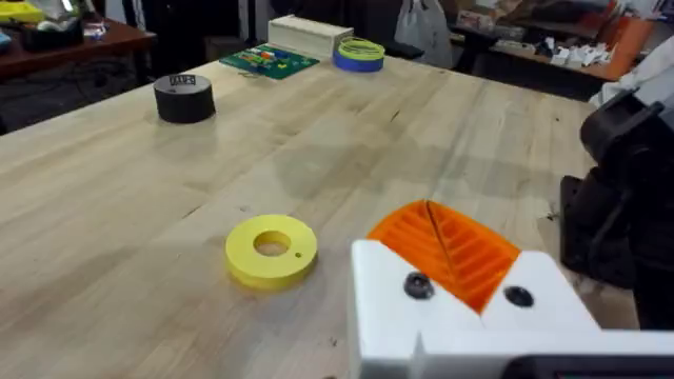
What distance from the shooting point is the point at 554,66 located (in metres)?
1.62

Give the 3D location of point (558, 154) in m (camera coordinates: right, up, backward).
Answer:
(0.366, 0.064, -0.625)

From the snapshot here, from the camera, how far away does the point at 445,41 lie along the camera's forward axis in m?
1.62

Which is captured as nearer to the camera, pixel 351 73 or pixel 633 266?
pixel 633 266

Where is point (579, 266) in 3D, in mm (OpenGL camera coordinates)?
(256, -76, -399)

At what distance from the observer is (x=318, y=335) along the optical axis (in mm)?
314

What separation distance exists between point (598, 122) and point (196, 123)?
517 millimetres

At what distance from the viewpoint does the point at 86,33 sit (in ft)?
3.89

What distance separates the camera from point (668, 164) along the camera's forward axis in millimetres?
344

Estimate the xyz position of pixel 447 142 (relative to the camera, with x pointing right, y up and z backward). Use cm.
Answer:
(18.2, 8.2, -61.8)

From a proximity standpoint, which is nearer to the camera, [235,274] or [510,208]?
[235,274]

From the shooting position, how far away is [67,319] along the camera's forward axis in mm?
303

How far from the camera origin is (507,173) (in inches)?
21.95

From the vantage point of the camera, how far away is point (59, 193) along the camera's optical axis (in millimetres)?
426

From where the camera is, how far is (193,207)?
0.43 m

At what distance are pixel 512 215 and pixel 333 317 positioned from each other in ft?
0.91

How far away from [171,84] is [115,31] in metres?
0.89

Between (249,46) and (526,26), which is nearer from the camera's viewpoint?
(526,26)

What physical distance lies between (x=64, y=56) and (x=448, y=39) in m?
1.39

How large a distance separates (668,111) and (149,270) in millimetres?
479

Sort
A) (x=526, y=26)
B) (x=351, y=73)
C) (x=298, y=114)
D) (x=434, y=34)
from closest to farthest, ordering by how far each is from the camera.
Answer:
1. (x=298, y=114)
2. (x=351, y=73)
3. (x=434, y=34)
4. (x=526, y=26)

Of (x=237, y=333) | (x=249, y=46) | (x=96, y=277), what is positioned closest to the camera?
(x=237, y=333)

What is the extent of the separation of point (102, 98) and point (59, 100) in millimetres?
238
